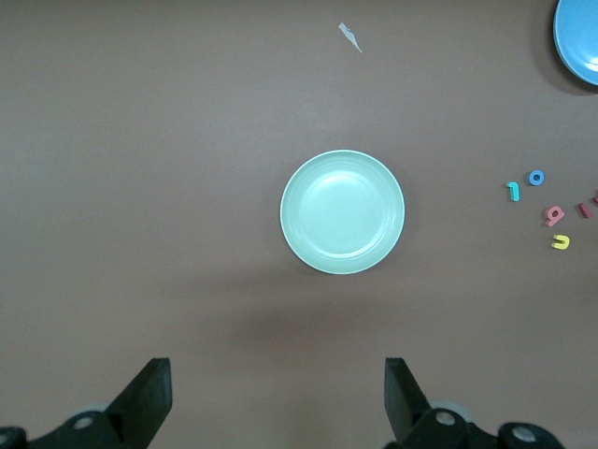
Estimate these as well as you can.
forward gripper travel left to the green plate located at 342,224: 44 cm
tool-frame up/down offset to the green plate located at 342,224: up: 3 cm
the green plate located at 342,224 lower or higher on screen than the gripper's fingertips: higher
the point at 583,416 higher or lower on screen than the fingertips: lower
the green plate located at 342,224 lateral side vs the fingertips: right
